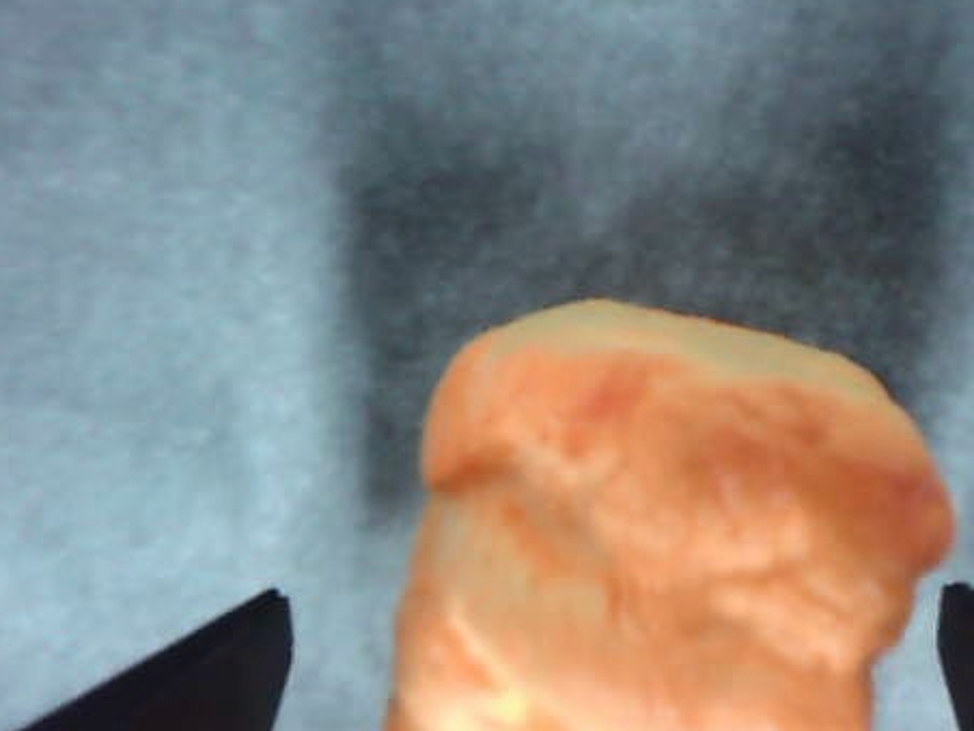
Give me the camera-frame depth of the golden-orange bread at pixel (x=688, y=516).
approximately 8.8 cm

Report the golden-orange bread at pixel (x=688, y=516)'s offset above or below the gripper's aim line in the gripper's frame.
up 2.9 cm

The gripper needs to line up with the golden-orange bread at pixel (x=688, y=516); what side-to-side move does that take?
right 0.6 cm

